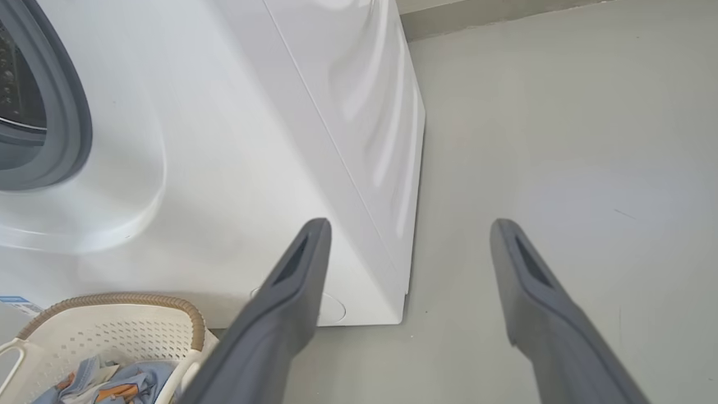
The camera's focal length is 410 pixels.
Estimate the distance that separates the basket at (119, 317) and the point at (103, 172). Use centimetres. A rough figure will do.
24
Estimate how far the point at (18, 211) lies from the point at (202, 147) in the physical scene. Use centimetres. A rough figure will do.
28
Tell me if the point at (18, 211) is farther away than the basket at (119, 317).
No
